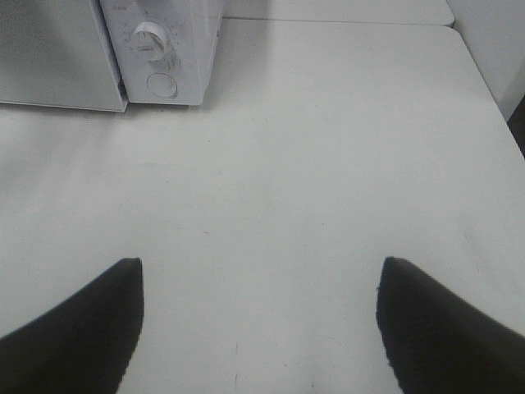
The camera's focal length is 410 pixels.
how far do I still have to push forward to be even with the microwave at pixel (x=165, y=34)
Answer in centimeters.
36.8 cm

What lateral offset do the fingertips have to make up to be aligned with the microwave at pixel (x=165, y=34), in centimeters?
Left: 9.6 cm

